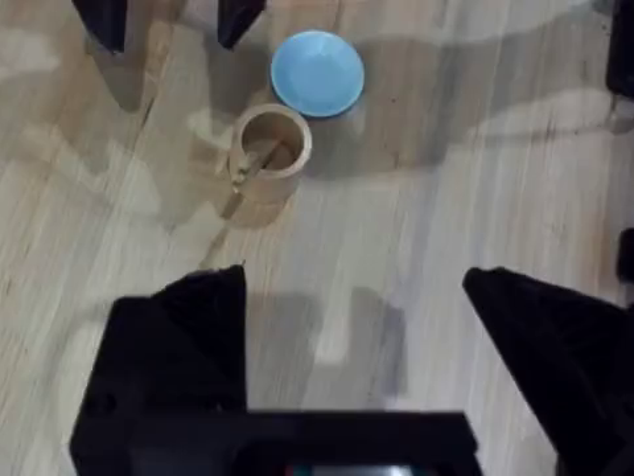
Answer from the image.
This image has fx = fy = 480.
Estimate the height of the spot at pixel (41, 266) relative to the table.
roughly 0.0cm
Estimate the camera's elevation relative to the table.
roughly 37.1cm
